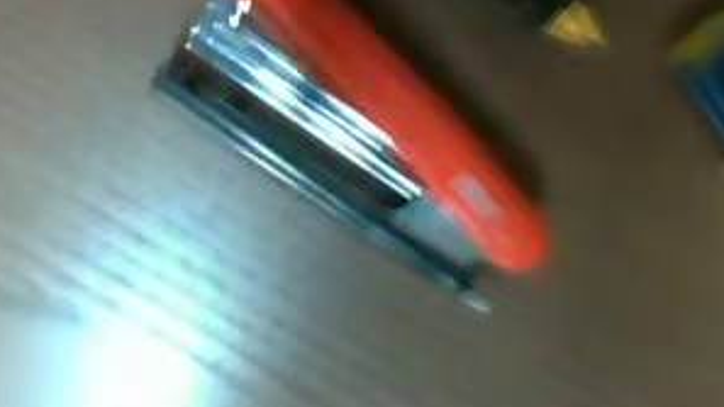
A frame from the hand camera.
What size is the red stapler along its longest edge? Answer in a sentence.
I'd guess 0.101 metres.
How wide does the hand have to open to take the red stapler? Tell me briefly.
Roughly 0.040 metres.
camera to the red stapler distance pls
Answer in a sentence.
I'd say 0.182 metres.
